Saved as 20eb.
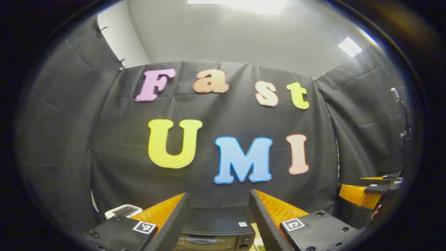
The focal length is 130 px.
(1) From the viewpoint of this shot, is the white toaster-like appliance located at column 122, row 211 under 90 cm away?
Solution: Yes.
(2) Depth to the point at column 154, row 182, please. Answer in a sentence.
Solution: Seen from the camera, the point at column 154, row 182 lies at a depth of 64.9 cm.
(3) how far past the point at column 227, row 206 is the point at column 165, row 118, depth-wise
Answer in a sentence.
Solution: The front-to-back separation from the point at column 227, row 206 back to the point at column 165, row 118 is 15.3 cm.
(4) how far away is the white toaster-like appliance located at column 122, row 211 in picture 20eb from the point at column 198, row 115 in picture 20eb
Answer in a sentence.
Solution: The 3D distance between the point at column 198, row 115 in picture 20eb and the white toaster-like appliance located at column 122, row 211 in picture 20eb comes to 81.3 cm.
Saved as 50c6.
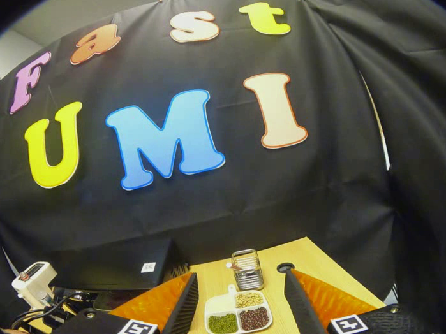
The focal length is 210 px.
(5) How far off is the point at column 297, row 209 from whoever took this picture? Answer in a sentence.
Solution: From the viewpoint of this photo, the point at column 297, row 209 is 66.7 cm away.
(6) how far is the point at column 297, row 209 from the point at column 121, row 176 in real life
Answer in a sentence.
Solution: The distance of the point at column 121, row 176 from the point at column 297, row 209 is about 59.9 cm.
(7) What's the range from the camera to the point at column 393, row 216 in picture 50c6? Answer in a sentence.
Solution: The estimated depth of the point at column 393, row 216 in picture 50c6 from the camera is 57.6 cm.
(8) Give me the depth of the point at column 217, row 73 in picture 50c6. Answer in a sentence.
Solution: From where the picture was taken, the point at column 217, row 73 in picture 50c6 is about 61.8 cm away.
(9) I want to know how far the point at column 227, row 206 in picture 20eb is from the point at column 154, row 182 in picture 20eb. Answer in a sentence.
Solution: A string stretched from the point at column 227, row 206 in picture 20eb to the point at column 154, row 182 in picture 20eb would measure 48.6 cm.
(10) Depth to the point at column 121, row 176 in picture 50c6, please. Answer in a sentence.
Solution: Seen from the camera, the point at column 121, row 176 in picture 50c6 lies at a depth of 58.0 cm.
